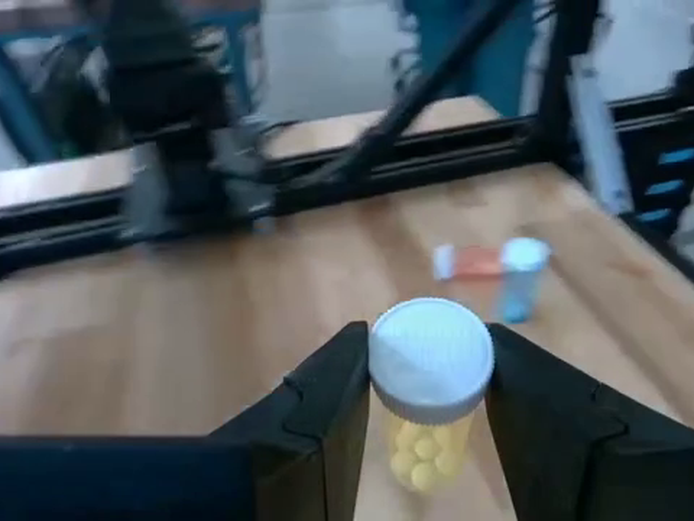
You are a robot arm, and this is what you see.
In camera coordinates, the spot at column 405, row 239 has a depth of 40.6 cm.
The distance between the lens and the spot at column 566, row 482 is 6.4 cm.
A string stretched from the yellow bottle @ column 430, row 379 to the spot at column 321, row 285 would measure 28.7 cm.
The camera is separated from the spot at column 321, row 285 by 37.2 cm.
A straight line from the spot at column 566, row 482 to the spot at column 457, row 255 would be 30.8 cm long.
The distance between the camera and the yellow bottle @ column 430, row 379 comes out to 8.7 cm.
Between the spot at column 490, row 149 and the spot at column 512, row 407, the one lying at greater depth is the spot at column 490, row 149.
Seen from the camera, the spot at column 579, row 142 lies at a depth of 45.8 cm.
